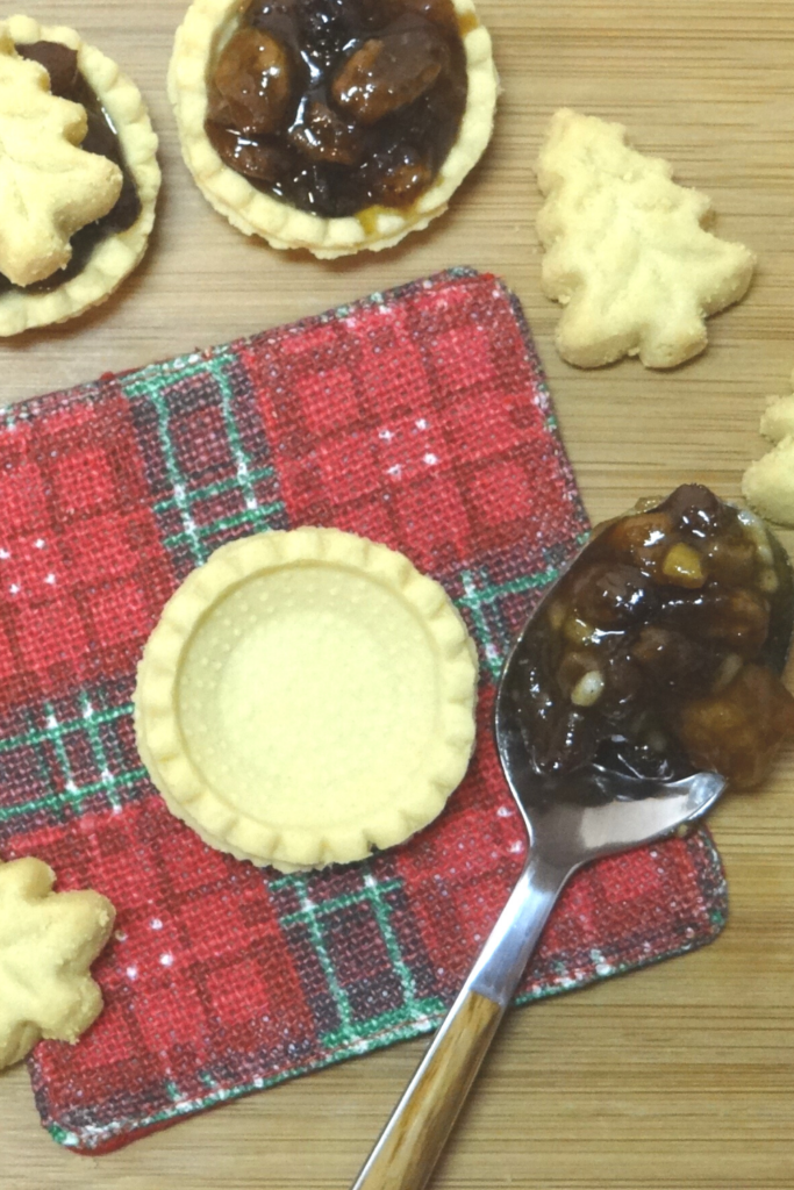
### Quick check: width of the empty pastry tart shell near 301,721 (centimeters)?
roughly 4.8 cm

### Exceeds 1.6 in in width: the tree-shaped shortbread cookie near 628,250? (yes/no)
No

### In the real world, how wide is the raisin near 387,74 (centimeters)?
Approximately 1.0 cm.

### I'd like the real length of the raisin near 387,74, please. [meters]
Around 0.016 m, longest side.

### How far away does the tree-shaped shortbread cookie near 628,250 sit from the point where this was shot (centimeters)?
The tree-shaped shortbread cookie near 628,250 sits about 24.2 cm away.

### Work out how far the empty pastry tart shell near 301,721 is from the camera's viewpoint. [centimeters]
It's roughly 23.4 cm from the lens.

